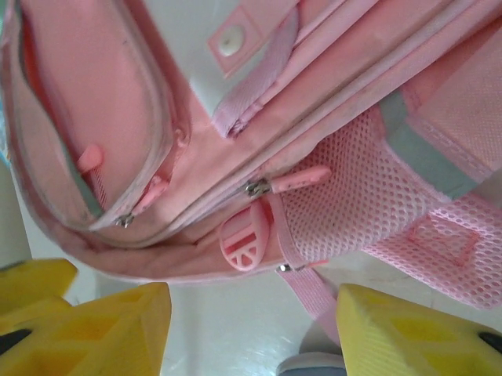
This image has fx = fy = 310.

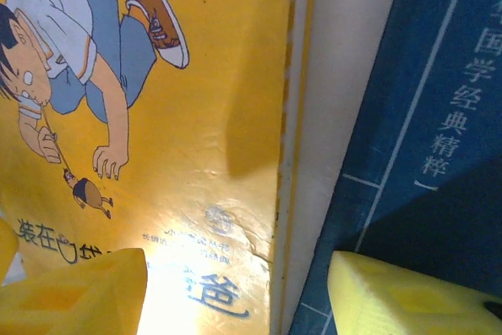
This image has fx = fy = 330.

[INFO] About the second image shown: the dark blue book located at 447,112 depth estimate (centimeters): 6.7
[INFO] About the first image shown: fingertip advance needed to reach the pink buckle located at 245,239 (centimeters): 7.4
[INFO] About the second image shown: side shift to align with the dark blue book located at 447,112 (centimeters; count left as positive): -4.2
